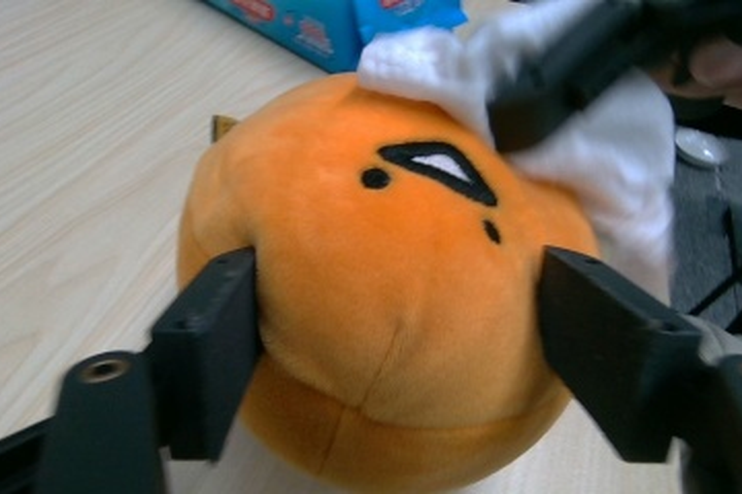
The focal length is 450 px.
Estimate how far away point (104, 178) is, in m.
0.22
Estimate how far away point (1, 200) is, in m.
0.21
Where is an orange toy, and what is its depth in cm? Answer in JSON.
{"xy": [407, 392], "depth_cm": 7.9}
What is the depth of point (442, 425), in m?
0.08
